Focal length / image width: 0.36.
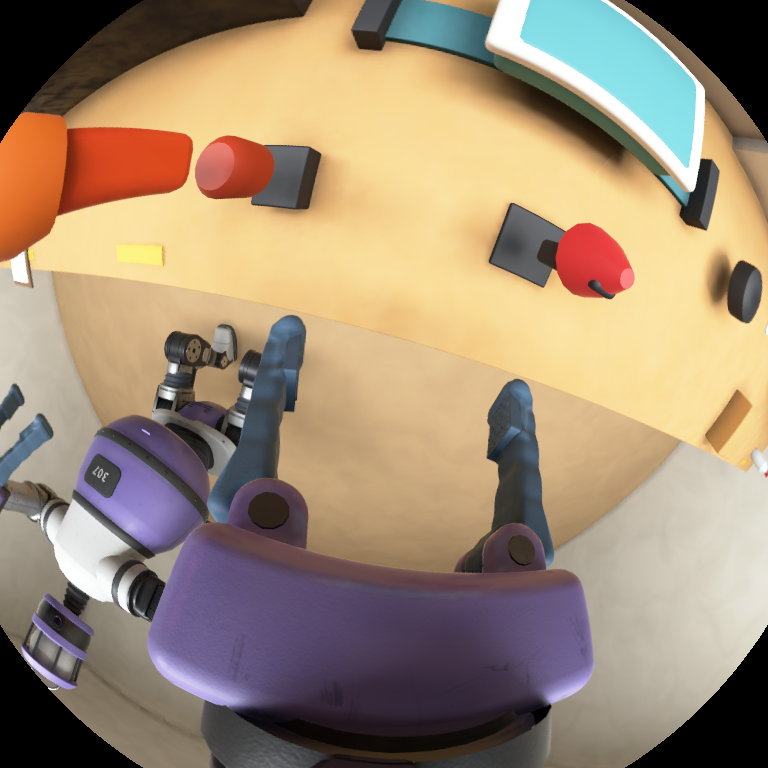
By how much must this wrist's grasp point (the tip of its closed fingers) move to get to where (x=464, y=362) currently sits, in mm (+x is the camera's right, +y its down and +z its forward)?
(335, -85, 1000)

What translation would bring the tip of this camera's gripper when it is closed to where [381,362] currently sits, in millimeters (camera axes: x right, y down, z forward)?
(-21, -85, 1039)

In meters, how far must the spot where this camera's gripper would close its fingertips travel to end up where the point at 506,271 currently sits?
0.142

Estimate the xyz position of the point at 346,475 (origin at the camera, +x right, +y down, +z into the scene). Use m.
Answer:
(-0.242, 0.589, 1.682)

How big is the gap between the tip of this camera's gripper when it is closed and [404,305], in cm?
11.1

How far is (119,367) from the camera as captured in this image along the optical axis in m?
1.367

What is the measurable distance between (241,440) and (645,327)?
0.367 m

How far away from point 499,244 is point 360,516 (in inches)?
86.29

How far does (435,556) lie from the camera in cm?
248.6

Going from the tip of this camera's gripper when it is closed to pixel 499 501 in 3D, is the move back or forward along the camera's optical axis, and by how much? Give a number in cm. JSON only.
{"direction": "back", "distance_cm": 4.8}

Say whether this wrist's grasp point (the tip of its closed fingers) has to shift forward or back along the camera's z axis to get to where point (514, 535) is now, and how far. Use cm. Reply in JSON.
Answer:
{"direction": "back", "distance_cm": 7.5}

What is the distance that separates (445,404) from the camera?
127.6cm

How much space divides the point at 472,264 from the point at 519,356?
4.05 inches

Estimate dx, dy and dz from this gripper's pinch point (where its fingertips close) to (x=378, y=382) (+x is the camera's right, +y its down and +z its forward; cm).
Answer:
(-3.6, 0.0, 110.1)

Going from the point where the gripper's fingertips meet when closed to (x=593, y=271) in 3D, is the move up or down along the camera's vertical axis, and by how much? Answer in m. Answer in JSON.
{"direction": "up", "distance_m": 0.046}

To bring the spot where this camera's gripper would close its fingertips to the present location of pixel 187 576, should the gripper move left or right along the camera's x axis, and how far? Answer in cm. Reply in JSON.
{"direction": "left", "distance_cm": 4.1}

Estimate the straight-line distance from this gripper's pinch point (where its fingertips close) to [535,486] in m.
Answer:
0.081

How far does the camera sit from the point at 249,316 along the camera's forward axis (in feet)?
3.577

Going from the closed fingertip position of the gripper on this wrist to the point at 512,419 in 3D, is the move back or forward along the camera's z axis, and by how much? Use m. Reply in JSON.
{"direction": "back", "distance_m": 0.030}

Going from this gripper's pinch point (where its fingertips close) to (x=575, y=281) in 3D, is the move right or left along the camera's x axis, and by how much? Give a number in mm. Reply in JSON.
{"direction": "right", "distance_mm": 87}
